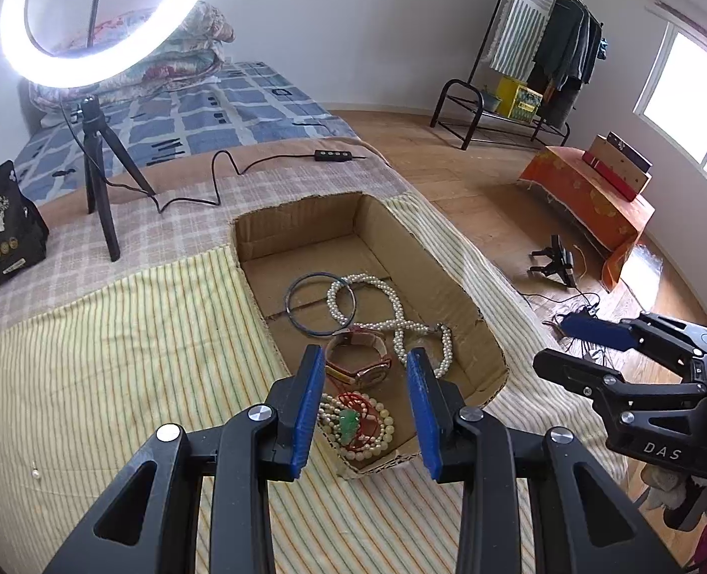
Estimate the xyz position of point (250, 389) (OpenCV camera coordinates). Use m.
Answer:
(-0.089, 0.088, 0.245)

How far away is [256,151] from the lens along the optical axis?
1.642 ft

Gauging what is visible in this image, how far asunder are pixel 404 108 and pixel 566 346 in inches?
70.05

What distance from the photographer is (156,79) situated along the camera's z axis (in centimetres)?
68.7

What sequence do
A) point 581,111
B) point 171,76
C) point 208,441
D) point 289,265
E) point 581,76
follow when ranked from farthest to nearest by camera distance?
point 581,111 > point 581,76 > point 171,76 > point 289,265 > point 208,441

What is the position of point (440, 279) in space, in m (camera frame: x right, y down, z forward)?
(0.087, -0.007, 0.301)

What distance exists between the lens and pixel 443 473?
63 mm

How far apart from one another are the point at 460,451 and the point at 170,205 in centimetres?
44.6

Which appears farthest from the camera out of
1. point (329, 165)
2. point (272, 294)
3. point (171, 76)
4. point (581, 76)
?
point (581, 76)

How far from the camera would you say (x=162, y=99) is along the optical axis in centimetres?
68.8

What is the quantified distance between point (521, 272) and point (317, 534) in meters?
1.039

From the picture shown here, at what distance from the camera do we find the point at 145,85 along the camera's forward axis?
2.233 feet

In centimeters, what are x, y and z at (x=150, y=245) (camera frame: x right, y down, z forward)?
(-25.2, -4.9, 32.1)

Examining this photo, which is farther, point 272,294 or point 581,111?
point 581,111

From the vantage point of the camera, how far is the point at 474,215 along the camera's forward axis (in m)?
1.149

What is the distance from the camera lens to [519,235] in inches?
44.58

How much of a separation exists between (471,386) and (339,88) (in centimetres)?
177.6

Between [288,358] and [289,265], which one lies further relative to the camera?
[289,265]

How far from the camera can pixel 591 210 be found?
113.3 cm

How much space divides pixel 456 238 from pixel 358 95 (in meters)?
1.617

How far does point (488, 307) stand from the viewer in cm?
36.3

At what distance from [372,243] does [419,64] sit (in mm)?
1880

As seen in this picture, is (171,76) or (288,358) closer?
(288,358)
